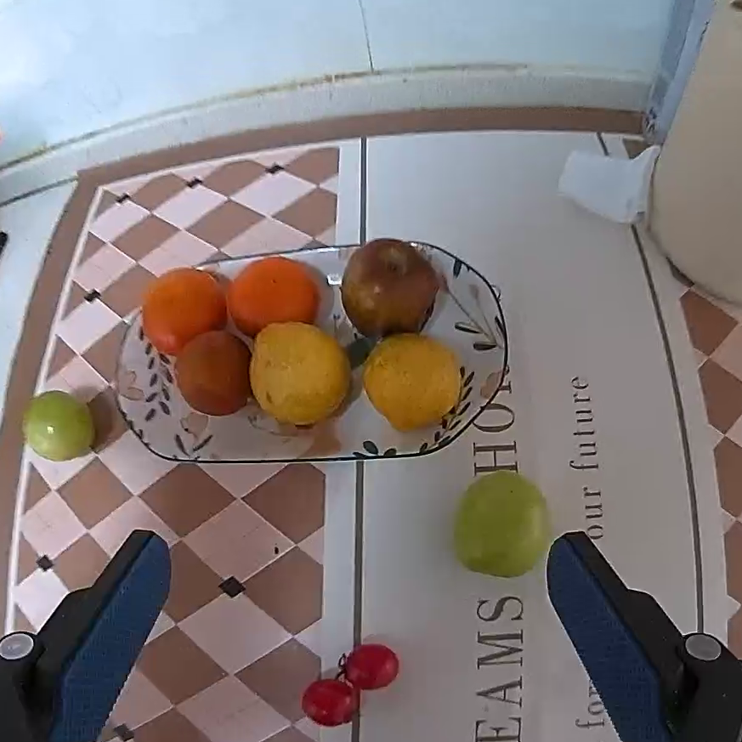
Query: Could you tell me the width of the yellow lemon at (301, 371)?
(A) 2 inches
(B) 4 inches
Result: A
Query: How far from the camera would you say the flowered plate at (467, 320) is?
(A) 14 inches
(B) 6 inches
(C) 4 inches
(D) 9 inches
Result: A
